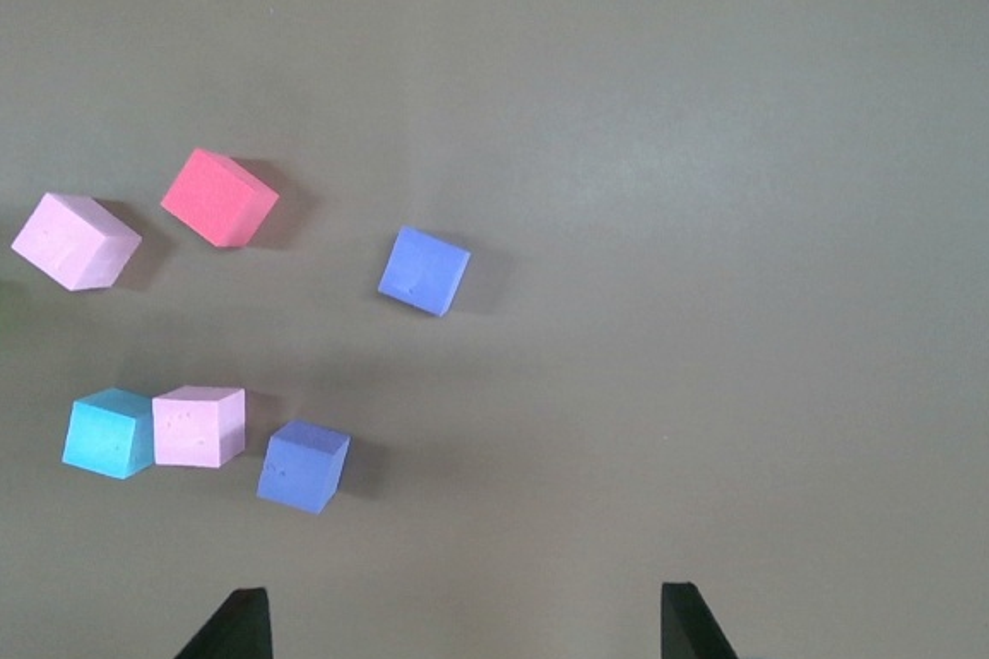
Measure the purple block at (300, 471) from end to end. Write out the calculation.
True span ~ 7.8 cm
Endpoints: (291, 505), (315, 424)
Span in the image = sqrt((315 - 291)**2 + (505 - 424)**2) = 84 px
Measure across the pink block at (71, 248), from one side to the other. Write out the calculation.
True span ~ 7.6 cm
Endpoints: (53, 277), (100, 207)
Span in the image = sqrt((100 - 53)**2 + (277 - 207)**2) = 84 px
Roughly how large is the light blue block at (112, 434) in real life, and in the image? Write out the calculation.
True span ~ 8.1 cm
Endpoints: (105, 474), (121, 390)
Span in the image = sqrt((121 - 105)**2 + (474 - 390)**2) = 86 px
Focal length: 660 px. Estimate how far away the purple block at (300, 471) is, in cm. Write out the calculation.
Depth = focal length * true span / span in the image = 660 * 7.8 / 84 = 61.3 cm
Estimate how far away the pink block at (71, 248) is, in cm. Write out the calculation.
Depth = focal length * true span / span in the image = 660 * 7.6 / 84 = 59.7 cm
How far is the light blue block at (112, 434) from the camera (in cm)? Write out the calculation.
Depth = focal length * true span / span in the image = 660 * 8.1 / 86 = 62.2 cm
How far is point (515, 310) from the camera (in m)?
0.631
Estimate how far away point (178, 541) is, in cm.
67.8
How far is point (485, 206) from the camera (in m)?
0.617
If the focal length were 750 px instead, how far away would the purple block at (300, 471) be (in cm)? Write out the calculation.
Depth = focal length * true span / span in the image = 750 * 7.8 / 84 = 69.6 cm
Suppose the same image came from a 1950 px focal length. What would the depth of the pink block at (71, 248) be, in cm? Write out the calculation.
Depth = focal length * true span / span in the image = 1950 * 7.6 / 84 = 176.4 cm
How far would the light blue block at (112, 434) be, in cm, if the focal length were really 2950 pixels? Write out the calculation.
Depth = focal length * true span / span in the image = 2950 * 8.1 / 86 = 277.8 cm
